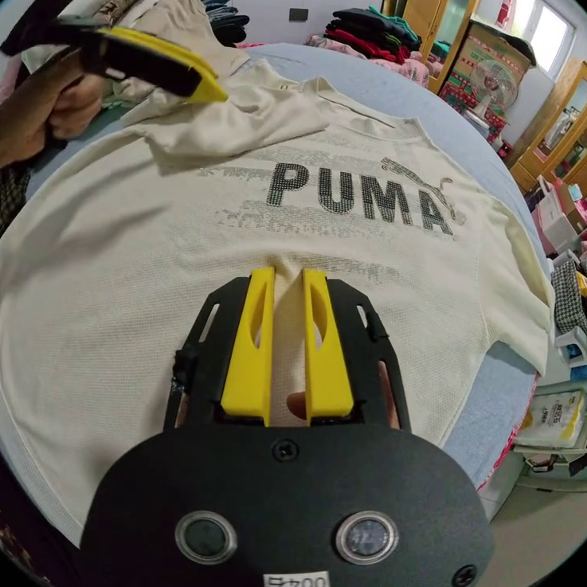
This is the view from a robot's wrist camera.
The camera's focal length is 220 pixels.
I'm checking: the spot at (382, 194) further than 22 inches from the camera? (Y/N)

N

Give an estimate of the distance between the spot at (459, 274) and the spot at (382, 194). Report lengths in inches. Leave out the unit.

4.9

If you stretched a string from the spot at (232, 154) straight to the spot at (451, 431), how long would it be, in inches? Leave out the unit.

15.0

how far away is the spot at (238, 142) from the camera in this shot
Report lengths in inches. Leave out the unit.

9.6

